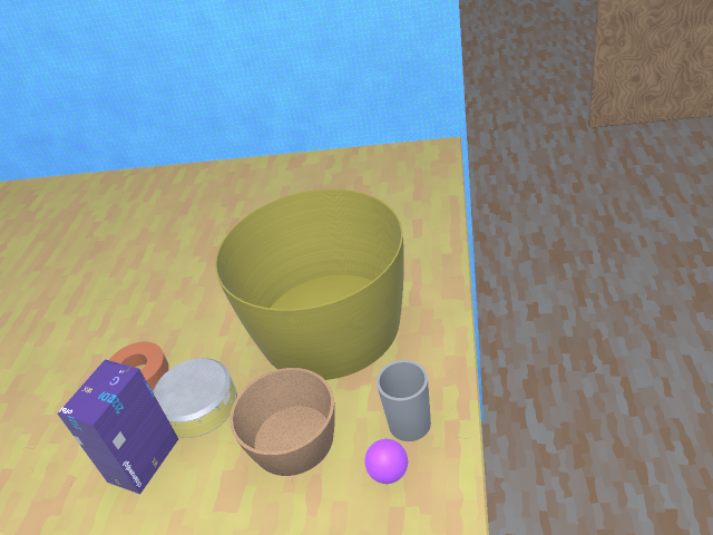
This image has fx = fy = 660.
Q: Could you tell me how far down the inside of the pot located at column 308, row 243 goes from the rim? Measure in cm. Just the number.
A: 11.9
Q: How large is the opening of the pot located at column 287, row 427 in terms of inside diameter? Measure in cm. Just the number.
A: 9.6
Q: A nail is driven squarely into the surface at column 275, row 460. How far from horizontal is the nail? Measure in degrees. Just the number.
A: 9
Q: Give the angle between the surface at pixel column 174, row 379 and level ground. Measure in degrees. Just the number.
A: 0
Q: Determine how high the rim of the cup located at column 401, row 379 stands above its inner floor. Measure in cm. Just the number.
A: 6.2
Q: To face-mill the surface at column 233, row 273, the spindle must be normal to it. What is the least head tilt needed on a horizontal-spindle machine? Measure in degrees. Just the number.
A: 7
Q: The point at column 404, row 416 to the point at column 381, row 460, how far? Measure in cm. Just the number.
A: 4.8
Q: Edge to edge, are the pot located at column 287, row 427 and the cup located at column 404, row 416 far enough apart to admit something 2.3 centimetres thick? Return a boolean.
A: True
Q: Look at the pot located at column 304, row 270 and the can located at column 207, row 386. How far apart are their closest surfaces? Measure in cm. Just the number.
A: 4.1
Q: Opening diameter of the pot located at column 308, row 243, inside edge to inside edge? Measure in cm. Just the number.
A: 19.8
